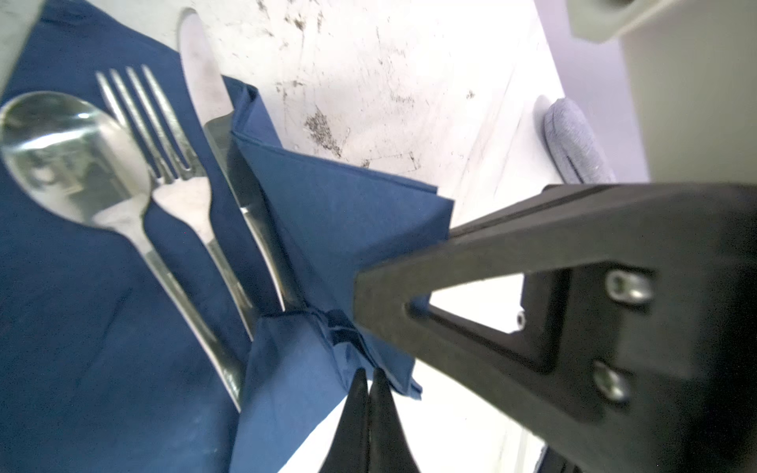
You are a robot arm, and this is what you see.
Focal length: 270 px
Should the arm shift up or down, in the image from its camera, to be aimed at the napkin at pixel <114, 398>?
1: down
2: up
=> 1
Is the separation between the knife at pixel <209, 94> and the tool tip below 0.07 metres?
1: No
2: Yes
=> 1
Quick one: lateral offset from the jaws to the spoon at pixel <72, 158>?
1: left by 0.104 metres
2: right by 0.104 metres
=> 1
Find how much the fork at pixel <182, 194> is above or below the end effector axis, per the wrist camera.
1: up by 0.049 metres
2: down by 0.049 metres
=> 1
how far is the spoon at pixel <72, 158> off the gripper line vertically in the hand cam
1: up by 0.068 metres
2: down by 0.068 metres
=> 1
